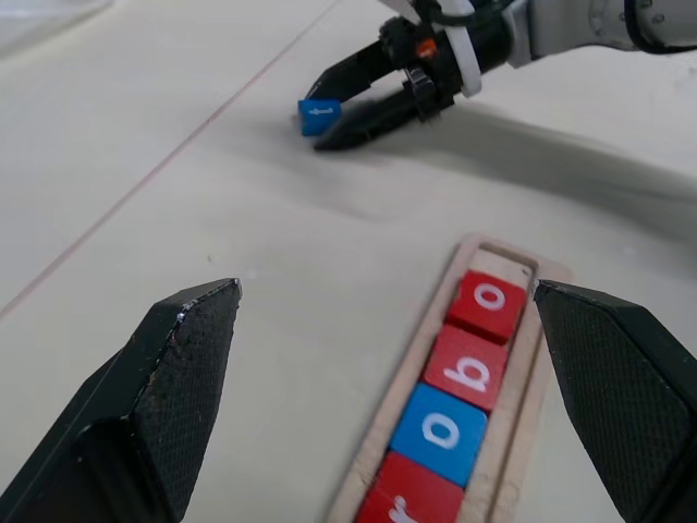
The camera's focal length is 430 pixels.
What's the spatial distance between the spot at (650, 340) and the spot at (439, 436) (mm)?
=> approximately 111 millimetres
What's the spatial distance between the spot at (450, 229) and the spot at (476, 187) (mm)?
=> approximately 39 millimetres
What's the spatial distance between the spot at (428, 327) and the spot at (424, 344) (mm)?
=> approximately 9 millimetres
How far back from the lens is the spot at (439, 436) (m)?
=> approximately 0.163 metres
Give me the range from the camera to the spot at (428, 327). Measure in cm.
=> approximately 19.7 centimetres
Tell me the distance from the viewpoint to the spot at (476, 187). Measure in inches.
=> approximately 10.1 inches
